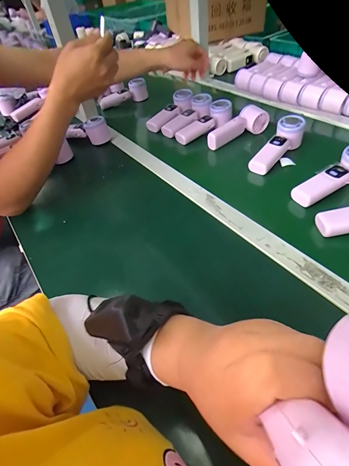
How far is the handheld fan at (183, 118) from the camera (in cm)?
71.9
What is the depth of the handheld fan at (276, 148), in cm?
58.0
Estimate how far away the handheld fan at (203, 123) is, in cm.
68.4
